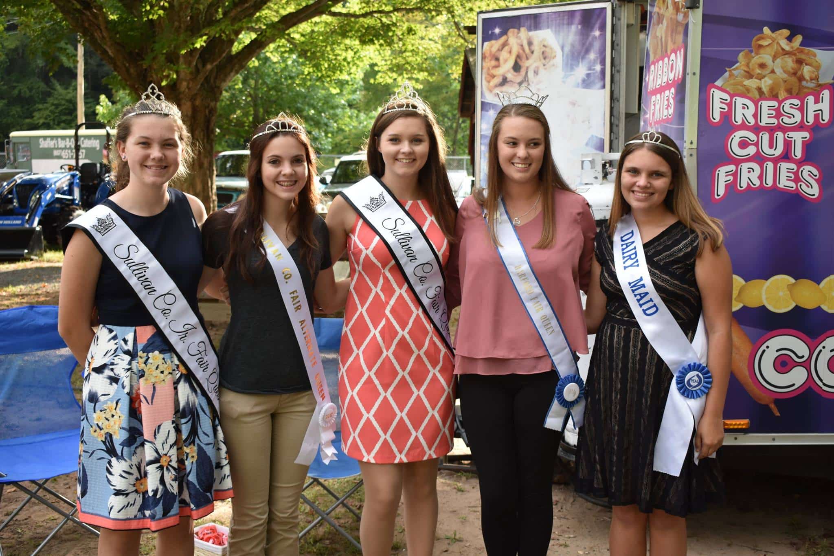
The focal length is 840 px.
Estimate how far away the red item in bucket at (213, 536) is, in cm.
340.0
